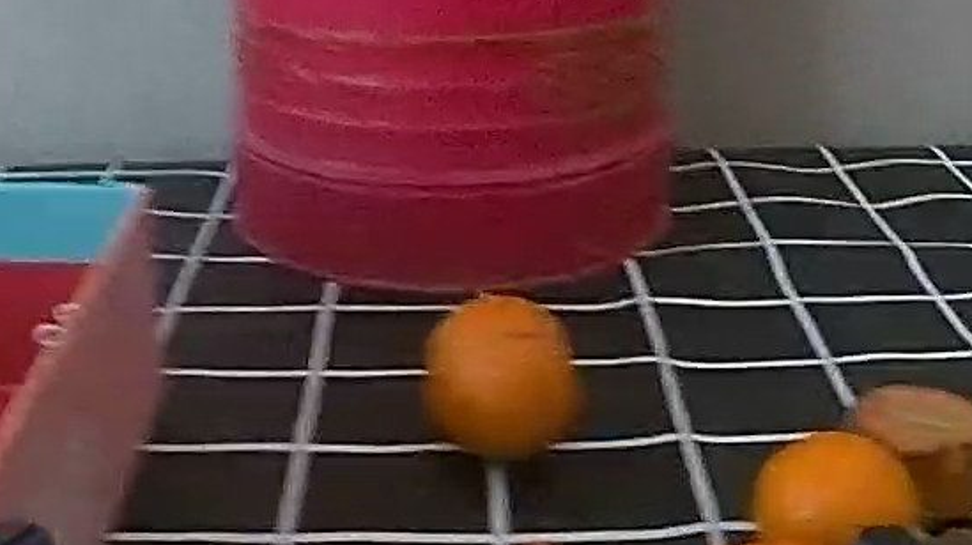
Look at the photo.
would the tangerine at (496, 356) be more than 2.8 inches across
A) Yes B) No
B
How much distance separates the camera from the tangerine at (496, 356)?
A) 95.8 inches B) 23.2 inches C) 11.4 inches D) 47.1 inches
C
